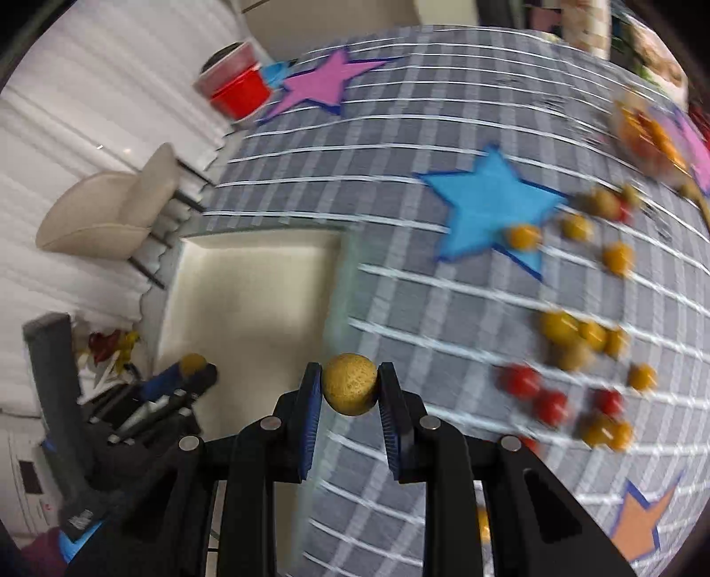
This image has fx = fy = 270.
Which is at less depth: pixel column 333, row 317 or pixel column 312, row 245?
pixel column 333, row 317
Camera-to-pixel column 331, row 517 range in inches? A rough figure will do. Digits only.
7
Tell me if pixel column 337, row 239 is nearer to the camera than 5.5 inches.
nope
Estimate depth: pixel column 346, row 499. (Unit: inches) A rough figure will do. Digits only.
7
